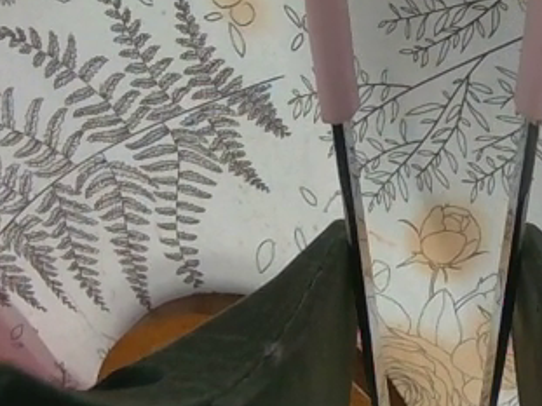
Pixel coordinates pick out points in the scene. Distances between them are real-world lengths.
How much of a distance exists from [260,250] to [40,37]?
0.275ft

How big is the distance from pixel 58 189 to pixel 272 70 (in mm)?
87

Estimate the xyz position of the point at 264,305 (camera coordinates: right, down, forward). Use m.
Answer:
(0.000, 0.013, 0.102)

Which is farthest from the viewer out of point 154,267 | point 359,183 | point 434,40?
point 154,267

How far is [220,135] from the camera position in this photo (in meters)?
0.211

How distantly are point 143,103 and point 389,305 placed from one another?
88mm

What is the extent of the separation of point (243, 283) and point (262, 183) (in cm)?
3.6

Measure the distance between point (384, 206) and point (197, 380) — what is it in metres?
0.128

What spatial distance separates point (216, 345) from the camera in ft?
0.293

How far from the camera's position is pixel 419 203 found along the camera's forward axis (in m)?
0.193

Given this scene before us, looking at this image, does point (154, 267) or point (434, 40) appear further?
point (154, 267)

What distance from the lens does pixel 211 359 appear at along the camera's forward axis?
0.085 metres

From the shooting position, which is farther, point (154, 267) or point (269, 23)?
point (154, 267)

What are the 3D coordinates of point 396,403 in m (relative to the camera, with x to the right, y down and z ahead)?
(0.038, 0.060, 0.227)

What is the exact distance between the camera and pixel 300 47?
0.615 feet

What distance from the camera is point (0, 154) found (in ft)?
0.818

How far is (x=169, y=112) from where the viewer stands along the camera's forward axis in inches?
8.44

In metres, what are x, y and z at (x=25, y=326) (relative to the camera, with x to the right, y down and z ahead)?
(-0.081, 0.041, 0.284)

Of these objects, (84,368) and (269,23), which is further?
(84,368)

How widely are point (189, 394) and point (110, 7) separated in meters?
0.155

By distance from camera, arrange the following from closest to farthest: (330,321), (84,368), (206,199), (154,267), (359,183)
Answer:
(330,321) < (359,183) < (206,199) < (154,267) < (84,368)

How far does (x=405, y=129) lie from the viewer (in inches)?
7.29

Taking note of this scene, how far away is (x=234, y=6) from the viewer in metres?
0.190
